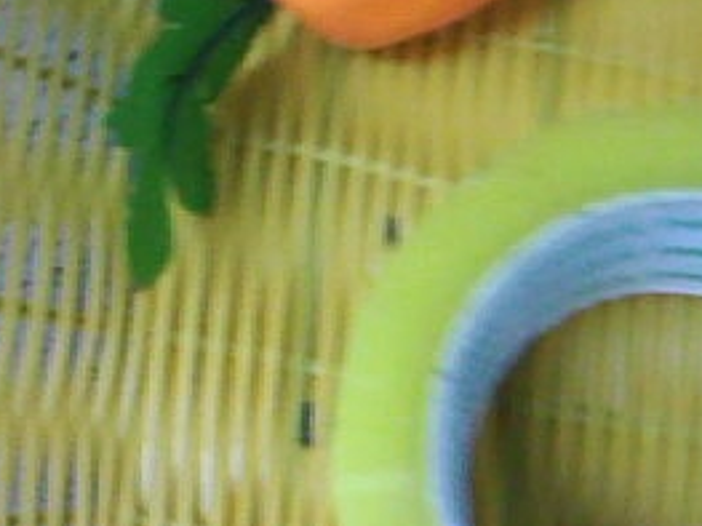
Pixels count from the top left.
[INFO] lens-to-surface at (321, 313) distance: 0.260 meters.
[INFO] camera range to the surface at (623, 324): 0.250 meters.
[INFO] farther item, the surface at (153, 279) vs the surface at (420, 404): The surface at (153, 279).
